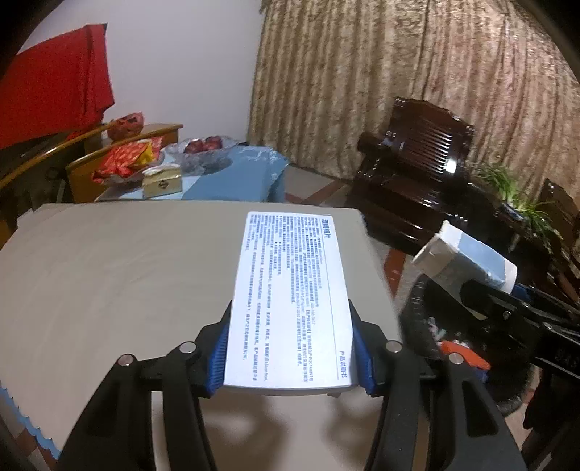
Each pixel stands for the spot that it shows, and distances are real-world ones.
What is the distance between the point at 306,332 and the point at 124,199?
681 millimetres

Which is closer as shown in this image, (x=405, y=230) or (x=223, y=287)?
(x=223, y=287)

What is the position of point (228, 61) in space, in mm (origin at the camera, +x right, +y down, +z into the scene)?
(-600, -1814, 1539)

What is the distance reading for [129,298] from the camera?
28.4cm

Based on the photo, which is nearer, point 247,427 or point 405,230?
point 247,427

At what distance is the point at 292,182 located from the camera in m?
1.92

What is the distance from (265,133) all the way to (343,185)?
1064 mm

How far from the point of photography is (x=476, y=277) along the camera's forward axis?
0.373 ft

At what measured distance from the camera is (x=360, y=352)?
0.258ft

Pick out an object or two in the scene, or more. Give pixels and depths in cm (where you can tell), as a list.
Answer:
- black trash bin (435, 326)
- grey table (109, 275): 30.7 cm
- paper cup (468, 261): 11.5 cm
- flat white box (292, 301): 9.9 cm

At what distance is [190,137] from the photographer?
5.603 feet

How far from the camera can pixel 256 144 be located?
2.36m

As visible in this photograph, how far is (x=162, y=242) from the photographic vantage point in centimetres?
39.4

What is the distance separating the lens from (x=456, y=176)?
1.25 meters

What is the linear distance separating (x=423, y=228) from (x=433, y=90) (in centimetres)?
122.0

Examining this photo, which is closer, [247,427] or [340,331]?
[340,331]

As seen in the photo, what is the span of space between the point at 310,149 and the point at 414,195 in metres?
1.29

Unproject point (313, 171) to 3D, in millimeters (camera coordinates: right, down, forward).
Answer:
(242, -771, 2187)
